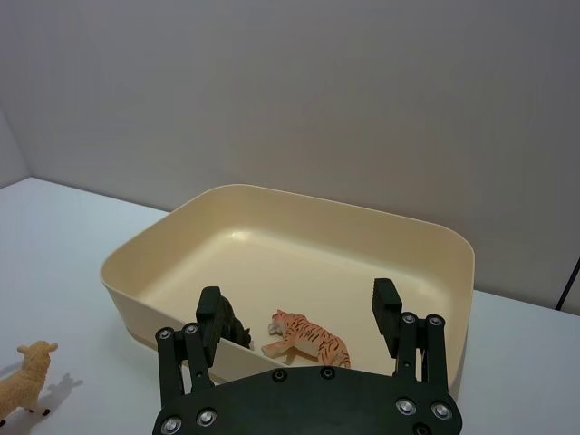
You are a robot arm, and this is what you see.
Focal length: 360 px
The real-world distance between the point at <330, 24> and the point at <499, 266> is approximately 0.344 m.
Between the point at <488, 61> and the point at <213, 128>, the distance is 0.348 m.
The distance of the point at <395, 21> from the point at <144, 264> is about 0.392 m.
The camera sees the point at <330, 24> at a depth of 0.379 m.
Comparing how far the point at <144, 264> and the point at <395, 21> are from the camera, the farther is the point at <144, 264>.
